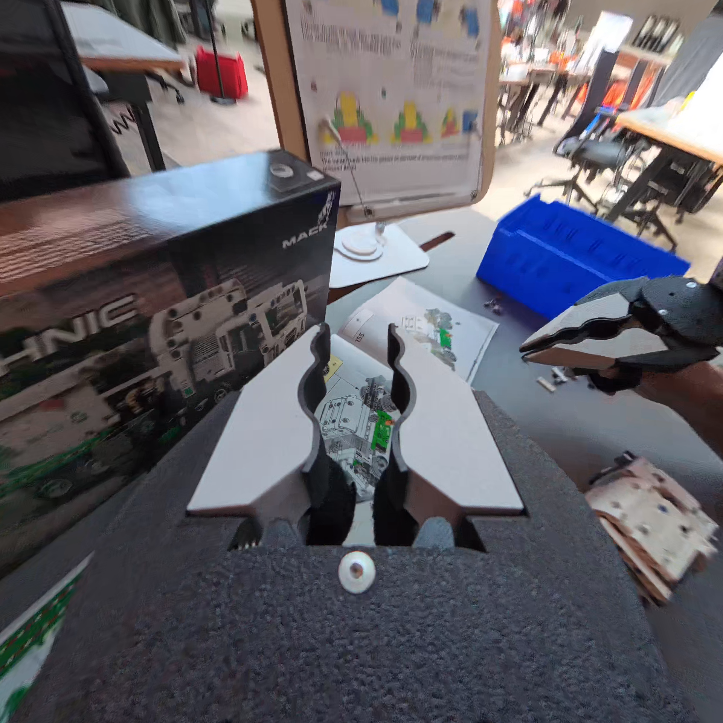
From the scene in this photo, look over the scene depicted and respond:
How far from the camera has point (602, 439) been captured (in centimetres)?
37.8

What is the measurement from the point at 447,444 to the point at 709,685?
0.392 metres

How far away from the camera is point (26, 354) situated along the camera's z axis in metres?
0.143

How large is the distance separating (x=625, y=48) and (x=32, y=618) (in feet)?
27.648

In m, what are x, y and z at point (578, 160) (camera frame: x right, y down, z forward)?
(1.847, -1.713, 2.581)

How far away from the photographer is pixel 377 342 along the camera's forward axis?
1.268 ft

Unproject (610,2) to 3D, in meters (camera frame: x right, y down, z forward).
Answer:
(3.640, -5.244, 4.426)

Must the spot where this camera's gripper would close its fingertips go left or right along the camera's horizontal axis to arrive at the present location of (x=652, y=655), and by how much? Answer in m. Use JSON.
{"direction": "right", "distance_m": 0.043}

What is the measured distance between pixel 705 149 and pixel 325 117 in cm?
283.7

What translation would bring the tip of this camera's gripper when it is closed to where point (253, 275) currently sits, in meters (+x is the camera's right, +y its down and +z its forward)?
(-0.082, -0.051, 0.078)

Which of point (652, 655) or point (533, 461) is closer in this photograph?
point (652, 655)

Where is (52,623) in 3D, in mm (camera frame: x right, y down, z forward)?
(-205, 174, 201)

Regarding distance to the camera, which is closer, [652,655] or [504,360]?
[652,655]

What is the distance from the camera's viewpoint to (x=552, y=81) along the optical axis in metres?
3.870

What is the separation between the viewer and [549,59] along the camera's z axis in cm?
348.5

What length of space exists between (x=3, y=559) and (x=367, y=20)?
1.753ft

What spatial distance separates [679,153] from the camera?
77.55 inches

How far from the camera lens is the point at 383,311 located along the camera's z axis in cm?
42.7

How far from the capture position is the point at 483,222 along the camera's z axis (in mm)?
693

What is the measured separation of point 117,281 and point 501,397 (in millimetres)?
395

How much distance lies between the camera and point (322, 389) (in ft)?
0.371

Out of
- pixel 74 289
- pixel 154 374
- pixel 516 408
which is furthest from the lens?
pixel 516 408

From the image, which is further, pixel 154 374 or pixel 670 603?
pixel 670 603

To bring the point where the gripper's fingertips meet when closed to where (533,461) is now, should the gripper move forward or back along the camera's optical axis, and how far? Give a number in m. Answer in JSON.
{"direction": "back", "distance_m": 0.079}

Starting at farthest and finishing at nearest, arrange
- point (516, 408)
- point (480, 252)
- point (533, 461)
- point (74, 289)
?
point (480, 252) > point (516, 408) > point (74, 289) > point (533, 461)

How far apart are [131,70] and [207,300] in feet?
5.006

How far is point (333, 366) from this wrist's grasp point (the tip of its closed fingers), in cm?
20.2
